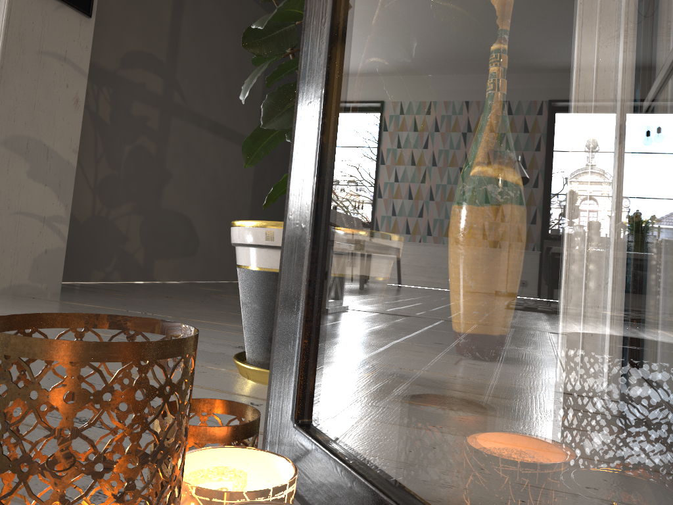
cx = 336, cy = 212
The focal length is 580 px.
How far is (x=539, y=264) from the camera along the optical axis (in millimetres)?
312

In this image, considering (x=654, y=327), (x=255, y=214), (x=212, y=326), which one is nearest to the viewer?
(x=654, y=327)

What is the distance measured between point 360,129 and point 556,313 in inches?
10.8

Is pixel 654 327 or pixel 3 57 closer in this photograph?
pixel 654 327

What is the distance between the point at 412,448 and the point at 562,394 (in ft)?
0.47

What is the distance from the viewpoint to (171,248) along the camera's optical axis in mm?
3861

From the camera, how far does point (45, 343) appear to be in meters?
0.26

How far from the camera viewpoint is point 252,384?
3.46ft

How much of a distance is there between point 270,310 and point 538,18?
82cm

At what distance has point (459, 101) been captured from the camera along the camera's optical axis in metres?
0.39

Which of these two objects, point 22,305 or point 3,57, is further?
point 3,57

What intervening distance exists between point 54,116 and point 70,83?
166 mm

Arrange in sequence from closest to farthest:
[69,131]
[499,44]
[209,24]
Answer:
[499,44]
[69,131]
[209,24]

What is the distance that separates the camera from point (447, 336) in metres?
0.38

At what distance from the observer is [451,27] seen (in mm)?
412

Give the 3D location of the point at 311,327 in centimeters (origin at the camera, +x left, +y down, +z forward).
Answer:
(2, 11, 57)

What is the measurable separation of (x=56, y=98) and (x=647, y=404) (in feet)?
8.29

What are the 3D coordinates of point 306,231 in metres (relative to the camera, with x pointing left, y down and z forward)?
(0.03, 0.02, 0.58)

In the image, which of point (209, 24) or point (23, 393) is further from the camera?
point (209, 24)

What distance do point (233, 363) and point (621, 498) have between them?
1.05 metres

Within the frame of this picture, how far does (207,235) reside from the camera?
425 cm

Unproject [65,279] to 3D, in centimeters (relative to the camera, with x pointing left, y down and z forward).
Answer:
(141, 35, 302)

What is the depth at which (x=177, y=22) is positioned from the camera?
3.79 m
